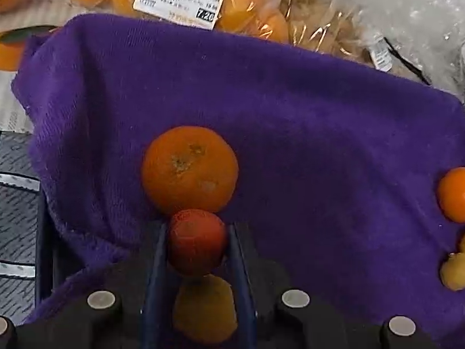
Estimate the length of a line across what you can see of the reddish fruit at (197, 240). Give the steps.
Physical size ≈ 2.3 cm
Endpoints: (197, 209), (197, 276)
Size in pixels = 276 - 209 = 67 px
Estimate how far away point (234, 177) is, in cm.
14.9
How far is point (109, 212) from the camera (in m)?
0.146
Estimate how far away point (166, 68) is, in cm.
18.6
